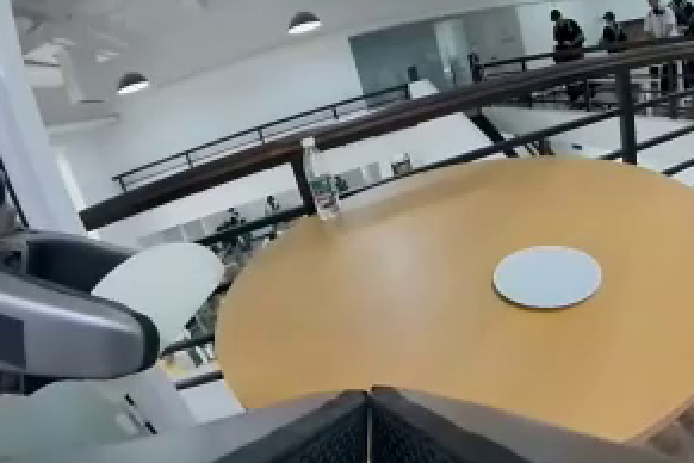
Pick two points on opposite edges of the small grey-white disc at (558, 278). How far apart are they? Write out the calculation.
Actual span ~ 16.2 cm
Edge pixels: (492, 278), (602, 278)
Apparent span = 602 - 492 = 110 px
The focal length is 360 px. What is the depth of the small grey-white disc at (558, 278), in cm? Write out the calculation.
Depth = focal length * actual span / apparent span = 360 * 16.2 / 110 = 53.0 cm
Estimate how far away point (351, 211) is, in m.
1.038
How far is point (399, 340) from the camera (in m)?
0.478
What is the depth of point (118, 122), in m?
5.884
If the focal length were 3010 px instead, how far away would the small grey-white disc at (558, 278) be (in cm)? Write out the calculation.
Depth = focal length * actual span / apparent span = 3010 * 16.2 / 110 = 443.3 cm
